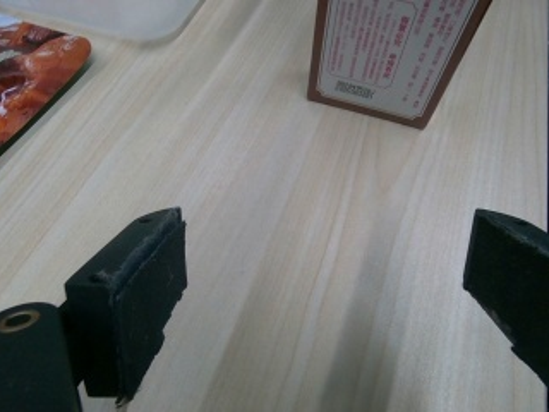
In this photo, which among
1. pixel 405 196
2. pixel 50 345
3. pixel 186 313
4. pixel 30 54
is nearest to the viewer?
pixel 50 345

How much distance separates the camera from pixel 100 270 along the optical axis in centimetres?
6.2

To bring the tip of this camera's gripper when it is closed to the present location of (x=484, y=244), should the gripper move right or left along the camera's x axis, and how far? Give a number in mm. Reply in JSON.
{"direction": "right", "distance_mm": 29}

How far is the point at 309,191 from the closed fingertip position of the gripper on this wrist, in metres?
0.048

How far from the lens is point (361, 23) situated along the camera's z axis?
14.5 cm

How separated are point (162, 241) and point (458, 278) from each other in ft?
0.377

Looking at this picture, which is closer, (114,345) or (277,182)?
(114,345)

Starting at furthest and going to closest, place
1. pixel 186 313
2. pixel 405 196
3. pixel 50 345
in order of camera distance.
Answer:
pixel 405 196, pixel 186 313, pixel 50 345

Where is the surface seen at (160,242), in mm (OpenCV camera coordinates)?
(-23, 7, 76)

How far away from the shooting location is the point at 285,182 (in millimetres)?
161

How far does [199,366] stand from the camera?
0.126 meters

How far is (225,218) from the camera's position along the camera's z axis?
15.3cm

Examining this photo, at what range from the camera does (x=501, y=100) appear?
18.5 cm

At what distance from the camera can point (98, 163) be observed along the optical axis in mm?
166

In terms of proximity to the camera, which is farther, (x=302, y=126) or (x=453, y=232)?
(x=302, y=126)

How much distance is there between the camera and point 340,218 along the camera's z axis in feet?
0.501

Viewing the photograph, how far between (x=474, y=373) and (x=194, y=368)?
0.312 feet

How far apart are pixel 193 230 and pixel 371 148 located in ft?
0.288

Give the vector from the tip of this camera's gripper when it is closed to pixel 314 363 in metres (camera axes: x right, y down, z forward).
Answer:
(-0.002, 0.046, 0.013)

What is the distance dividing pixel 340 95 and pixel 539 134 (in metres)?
0.100

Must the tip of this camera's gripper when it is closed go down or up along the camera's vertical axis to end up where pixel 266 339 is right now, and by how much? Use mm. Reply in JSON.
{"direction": "down", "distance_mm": 39}

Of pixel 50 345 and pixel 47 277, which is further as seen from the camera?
pixel 47 277

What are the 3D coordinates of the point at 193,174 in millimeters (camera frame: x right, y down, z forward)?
(-35, -14, 163)

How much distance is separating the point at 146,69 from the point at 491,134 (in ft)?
0.575

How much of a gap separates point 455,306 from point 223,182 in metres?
0.104

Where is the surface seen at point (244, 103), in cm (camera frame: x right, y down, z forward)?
(-1.4, -5.0, 18.3)

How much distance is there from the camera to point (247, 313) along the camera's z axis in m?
0.134
